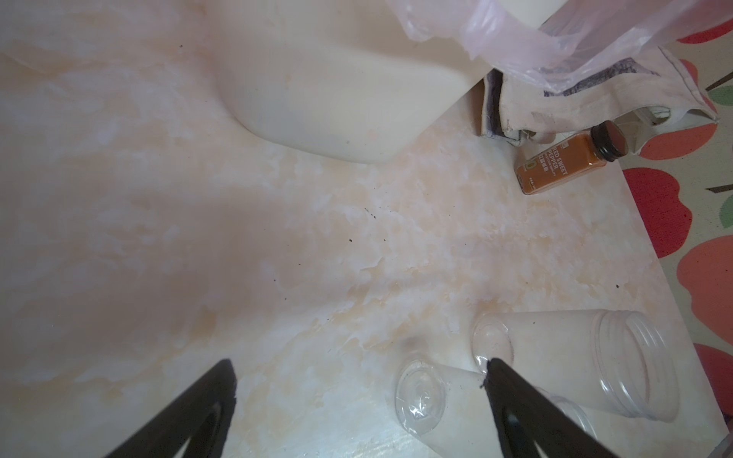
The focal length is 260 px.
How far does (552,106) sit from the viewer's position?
0.358 metres

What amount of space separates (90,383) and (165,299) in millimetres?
52

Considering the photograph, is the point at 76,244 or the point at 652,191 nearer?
the point at 76,244

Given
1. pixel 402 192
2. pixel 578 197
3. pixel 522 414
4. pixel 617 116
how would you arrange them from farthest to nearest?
pixel 578 197
pixel 617 116
pixel 402 192
pixel 522 414

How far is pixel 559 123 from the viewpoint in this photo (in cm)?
35.2

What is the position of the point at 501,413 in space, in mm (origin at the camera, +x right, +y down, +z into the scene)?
(47, 59, 85)

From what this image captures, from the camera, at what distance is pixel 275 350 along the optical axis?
0.615ft

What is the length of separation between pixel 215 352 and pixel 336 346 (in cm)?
8.6

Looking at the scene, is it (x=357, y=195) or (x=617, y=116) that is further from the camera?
(x=617, y=116)

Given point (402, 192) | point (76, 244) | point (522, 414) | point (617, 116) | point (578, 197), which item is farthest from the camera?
point (578, 197)

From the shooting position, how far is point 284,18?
122 millimetres

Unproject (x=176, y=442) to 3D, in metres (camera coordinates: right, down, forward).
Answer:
(-0.047, 0.052, 0.066)

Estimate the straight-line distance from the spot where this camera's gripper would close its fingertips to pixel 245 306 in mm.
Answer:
126

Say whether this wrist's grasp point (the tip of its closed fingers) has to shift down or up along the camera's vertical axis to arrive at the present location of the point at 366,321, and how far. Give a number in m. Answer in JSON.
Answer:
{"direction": "down", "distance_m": 0.028}

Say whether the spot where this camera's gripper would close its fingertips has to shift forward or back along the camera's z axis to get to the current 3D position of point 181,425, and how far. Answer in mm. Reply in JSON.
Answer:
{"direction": "back", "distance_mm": 28}

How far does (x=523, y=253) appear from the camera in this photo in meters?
0.327

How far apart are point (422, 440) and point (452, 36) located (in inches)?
10.13

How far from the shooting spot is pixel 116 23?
206 mm

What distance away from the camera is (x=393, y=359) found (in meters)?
0.221

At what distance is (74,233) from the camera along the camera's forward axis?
16.1cm

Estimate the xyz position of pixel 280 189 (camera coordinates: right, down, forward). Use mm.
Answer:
(-70, -28, 223)

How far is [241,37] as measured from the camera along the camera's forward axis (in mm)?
139

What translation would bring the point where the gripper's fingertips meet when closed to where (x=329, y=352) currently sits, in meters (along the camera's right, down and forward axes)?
(-0.025, 0.044, 0.107)

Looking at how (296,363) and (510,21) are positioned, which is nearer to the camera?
(510,21)

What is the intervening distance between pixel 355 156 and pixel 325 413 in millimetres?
198

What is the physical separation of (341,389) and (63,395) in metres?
0.163

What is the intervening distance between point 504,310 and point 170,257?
32.1cm
